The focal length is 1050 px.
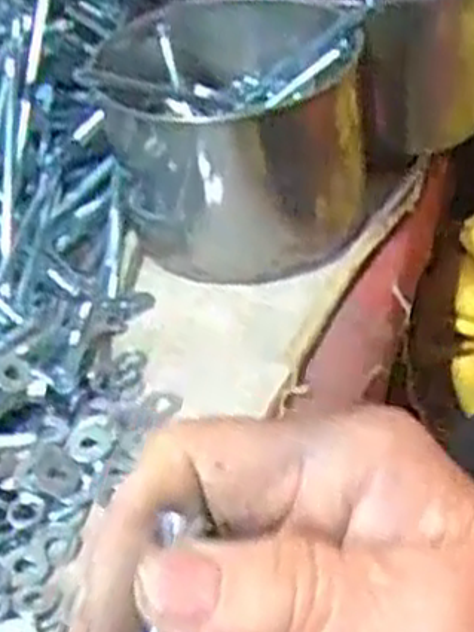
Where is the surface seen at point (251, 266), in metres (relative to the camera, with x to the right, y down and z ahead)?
(0.008, -0.024, 0.548)

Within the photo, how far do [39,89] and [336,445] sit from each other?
16.37 inches

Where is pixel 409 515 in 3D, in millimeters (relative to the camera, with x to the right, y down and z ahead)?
(34, 40, 206)

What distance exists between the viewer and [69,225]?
0.571 m

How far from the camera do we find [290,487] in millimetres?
210

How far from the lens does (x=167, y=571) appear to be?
201 millimetres

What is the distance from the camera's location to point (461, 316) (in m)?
0.622

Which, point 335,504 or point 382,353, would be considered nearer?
point 335,504

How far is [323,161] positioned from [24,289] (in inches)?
6.37

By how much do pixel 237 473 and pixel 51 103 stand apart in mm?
420

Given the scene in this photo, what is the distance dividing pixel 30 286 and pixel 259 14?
184 millimetres

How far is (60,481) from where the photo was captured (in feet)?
1.423

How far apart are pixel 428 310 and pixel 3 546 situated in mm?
302

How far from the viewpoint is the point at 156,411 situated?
0.479m

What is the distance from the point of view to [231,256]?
54.7 centimetres

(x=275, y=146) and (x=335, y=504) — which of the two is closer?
(x=335, y=504)

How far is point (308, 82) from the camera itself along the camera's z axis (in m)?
0.558

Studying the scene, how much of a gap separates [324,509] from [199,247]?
0.348m

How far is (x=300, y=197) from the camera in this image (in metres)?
0.535

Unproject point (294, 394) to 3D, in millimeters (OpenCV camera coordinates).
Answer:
(26, 35, 474)
